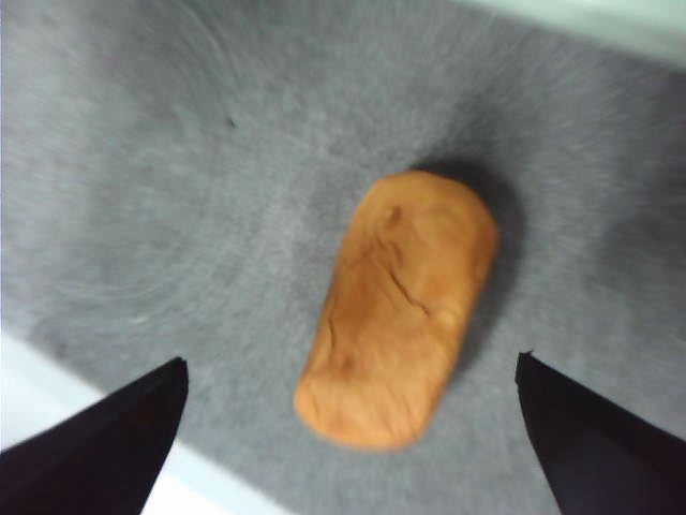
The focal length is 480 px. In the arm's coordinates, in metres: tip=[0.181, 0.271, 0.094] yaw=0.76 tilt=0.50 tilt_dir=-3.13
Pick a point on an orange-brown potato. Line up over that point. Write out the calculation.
Orange-brown potato: at (420, 240)
Spot straight below the gripper: (379, 355)
Offset right in the image ≈ 0.010 m
Offset up in the image ≈ 0.033 m
Image right, in the arm's axes = (cos(yaw), sin(yaw)) = (cos(0.76), sin(0.76)) = (0.725, 0.689)
Image up, in the arm's axes = (-sin(yaw), cos(yaw)) = (-0.689, 0.725)
Move = offset right × image right + offset up × image up = 0.010 × (0.725, 0.689) + 0.033 × (-0.689, 0.725) = (-0.015, 0.031) m
Goal = tip + move = (0.181, 0.271) + (-0.015, 0.031) = (0.166, 0.302) m
Distance to move = √((-0.015)² + 0.031²) = 0.034 m
Lined up already (within 0.02 m)? 0.034 ≥ 0.02, so no
